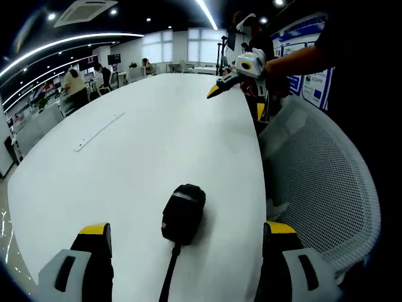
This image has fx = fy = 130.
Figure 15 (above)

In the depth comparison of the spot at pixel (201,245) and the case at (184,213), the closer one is the case at (184,213).
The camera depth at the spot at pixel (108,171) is 0.295 meters.
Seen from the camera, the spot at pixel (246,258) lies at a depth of 0.164 meters.
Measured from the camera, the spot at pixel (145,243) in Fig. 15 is 0.183 meters away.
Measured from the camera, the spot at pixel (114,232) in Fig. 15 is 0.189 meters away.
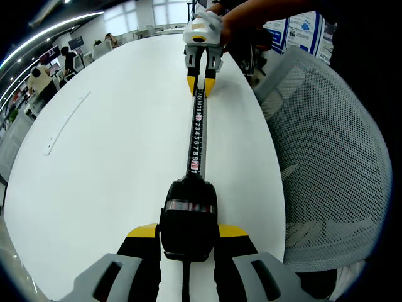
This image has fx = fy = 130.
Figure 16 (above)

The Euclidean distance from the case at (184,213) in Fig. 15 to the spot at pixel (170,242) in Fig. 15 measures 0.086 meters.
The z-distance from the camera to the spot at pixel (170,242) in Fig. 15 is 0.190 meters.
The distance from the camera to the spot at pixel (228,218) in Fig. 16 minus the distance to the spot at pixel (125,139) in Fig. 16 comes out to -0.070 meters.
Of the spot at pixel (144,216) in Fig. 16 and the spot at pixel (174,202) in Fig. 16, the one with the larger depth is the spot at pixel (144,216) in Fig. 16.
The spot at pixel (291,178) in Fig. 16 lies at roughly 0.208 meters from the camera.
